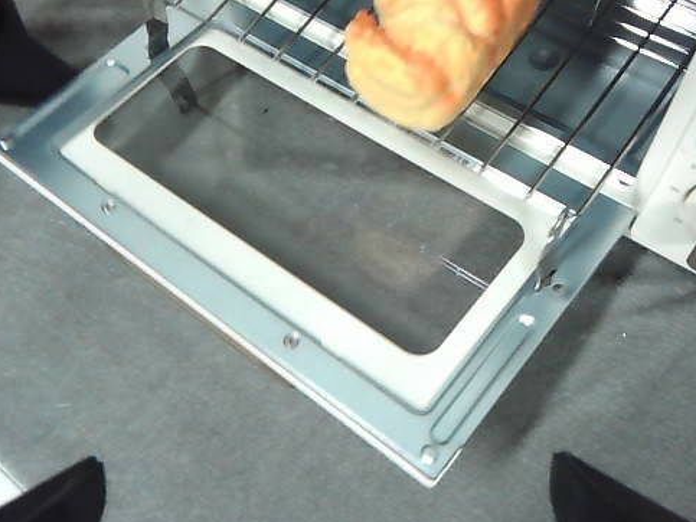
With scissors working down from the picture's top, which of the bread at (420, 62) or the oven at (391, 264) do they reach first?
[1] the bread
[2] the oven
1

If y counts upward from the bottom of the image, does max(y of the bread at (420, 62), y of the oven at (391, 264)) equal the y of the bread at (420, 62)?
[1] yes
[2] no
1

